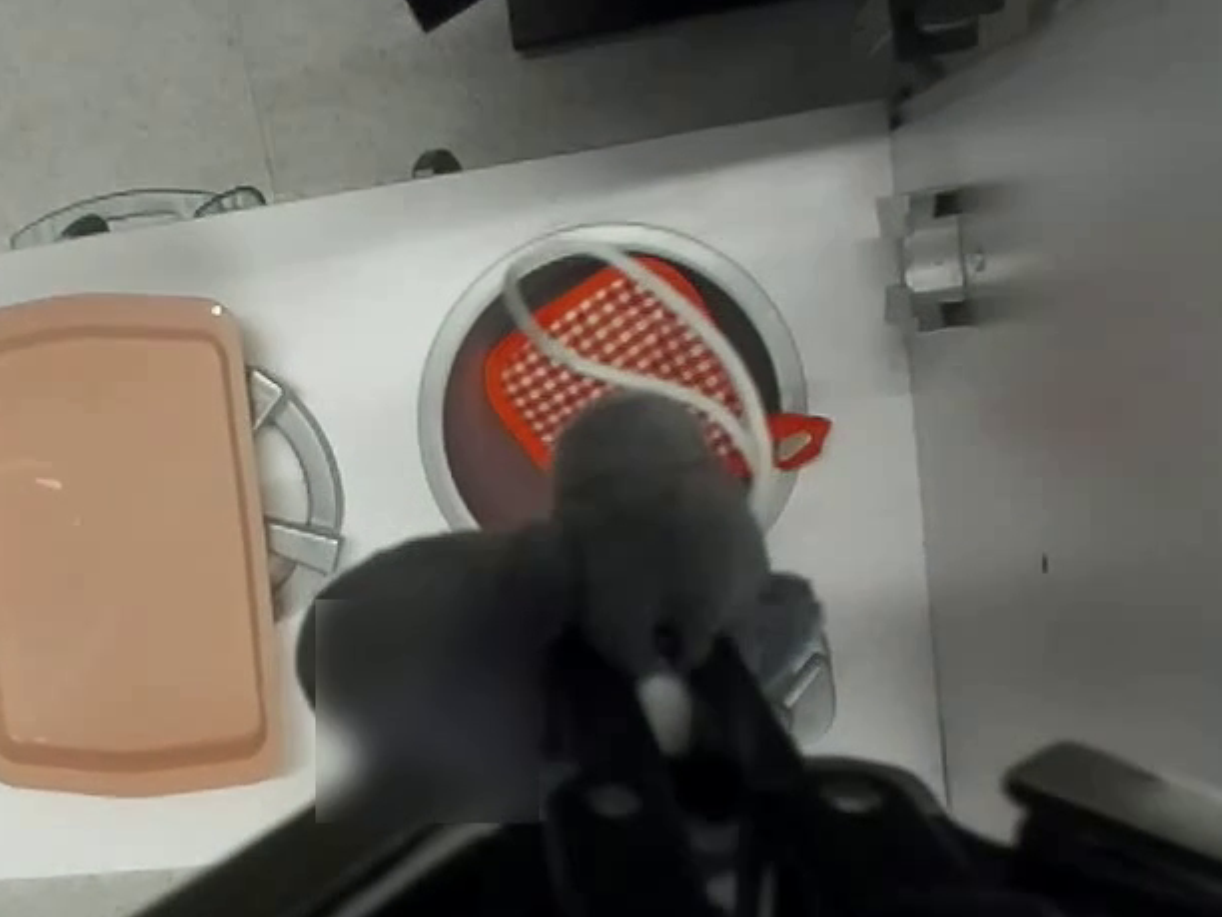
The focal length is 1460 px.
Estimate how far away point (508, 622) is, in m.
0.164
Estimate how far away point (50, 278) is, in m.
0.657
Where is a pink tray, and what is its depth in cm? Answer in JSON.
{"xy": [106, 550], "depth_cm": 65.9}
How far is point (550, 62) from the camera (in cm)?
103.6
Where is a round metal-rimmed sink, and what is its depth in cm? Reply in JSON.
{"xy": [444, 398], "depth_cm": 64.0}
